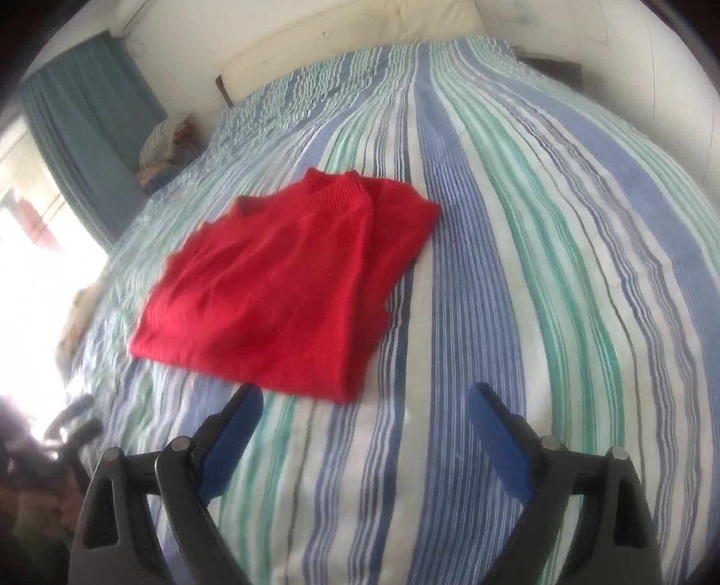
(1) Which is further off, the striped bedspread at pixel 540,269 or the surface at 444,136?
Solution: surface at 444,136
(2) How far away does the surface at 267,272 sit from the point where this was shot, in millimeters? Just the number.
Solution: 224
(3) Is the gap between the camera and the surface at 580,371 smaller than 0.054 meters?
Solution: No
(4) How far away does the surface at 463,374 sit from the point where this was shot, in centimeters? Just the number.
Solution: 14.1
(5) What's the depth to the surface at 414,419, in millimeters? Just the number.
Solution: 137
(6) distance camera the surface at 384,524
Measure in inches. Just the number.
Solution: 4.3
